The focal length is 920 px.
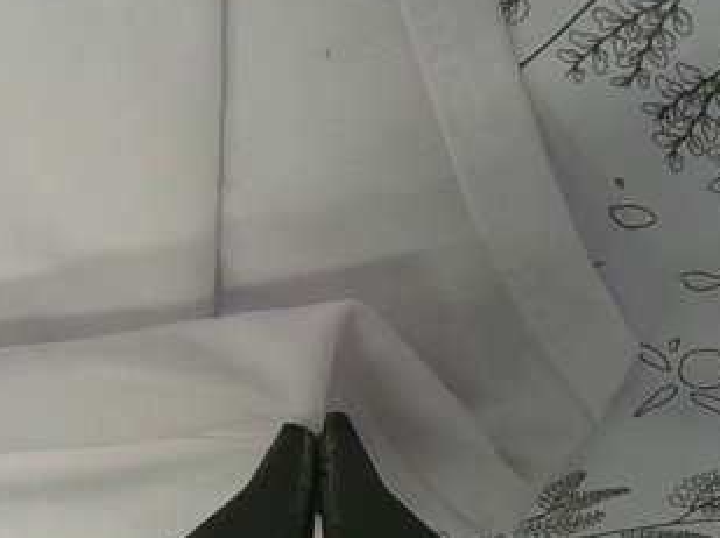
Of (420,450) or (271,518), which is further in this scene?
(420,450)

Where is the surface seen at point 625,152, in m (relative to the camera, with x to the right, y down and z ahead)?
(0.041, -0.018, 0.145)

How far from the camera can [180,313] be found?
0.596 ft

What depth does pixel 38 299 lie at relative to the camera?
193 millimetres

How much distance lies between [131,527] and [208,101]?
10.2 cm

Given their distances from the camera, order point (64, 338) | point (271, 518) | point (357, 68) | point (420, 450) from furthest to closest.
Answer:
point (64, 338) → point (420, 450) → point (357, 68) → point (271, 518)

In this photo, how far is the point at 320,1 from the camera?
0.494ft

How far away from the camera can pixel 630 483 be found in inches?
6.56

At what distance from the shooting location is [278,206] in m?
0.167

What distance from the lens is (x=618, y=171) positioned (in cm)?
14.6

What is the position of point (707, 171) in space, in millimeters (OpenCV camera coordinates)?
(53, -15, 142)

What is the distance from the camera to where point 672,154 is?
0.143 m

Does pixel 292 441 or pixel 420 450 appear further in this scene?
pixel 420 450

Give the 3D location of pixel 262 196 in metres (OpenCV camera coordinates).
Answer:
(-0.018, -0.013, 0.168)

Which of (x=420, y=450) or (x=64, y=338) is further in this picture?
(x=64, y=338)

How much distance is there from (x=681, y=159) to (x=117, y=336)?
114 mm

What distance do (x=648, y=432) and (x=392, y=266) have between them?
5.4 centimetres

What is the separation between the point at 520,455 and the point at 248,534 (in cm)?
8.9

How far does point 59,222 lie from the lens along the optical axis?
0.184 meters

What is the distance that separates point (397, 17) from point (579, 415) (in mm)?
76

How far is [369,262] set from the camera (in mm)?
165

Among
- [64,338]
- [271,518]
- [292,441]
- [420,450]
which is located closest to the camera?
[271,518]

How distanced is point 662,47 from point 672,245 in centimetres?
3.1
